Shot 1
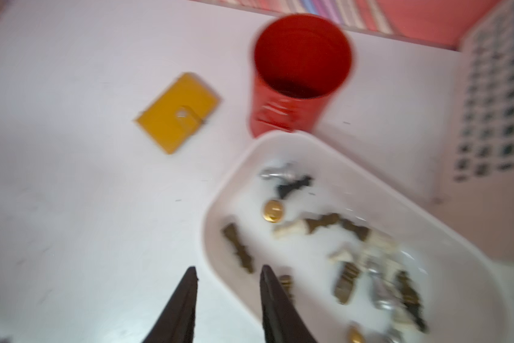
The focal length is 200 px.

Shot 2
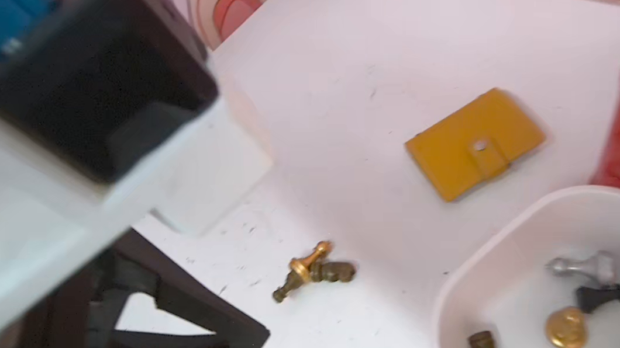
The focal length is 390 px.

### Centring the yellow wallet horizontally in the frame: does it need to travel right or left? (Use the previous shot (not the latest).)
right

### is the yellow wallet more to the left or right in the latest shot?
right

